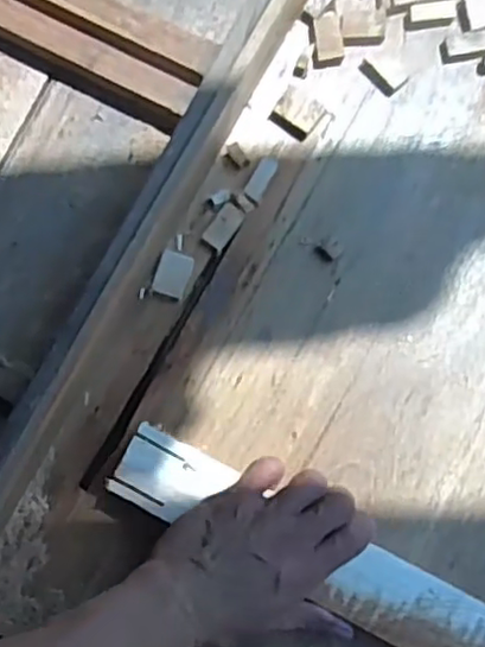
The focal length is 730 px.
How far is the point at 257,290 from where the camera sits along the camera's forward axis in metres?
0.54

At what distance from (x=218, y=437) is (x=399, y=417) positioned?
0.413 feet

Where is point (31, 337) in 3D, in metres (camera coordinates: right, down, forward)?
(-0.156, 0.011, 0.524)

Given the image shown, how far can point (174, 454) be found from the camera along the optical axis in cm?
48.0

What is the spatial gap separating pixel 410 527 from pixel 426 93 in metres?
0.31

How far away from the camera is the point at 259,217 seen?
0.55m

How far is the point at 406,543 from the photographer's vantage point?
0.50m

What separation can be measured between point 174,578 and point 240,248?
246 millimetres

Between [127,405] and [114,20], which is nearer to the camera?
[127,405]

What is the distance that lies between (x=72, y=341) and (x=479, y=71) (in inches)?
13.92

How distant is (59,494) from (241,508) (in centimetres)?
14.1

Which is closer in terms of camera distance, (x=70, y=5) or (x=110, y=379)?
(x=110, y=379)

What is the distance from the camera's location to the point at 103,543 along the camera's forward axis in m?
0.50

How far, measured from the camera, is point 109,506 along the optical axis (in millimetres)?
501

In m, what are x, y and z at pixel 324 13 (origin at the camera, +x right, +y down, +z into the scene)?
(0.054, -0.220, 0.594)

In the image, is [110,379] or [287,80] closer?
[110,379]

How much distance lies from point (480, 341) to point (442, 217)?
93mm

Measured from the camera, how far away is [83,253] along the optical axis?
54.3cm

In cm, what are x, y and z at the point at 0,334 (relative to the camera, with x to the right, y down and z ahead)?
(-18.0, 0.9, 52.5)

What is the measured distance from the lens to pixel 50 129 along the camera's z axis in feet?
1.86

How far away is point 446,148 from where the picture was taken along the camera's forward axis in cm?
57.6
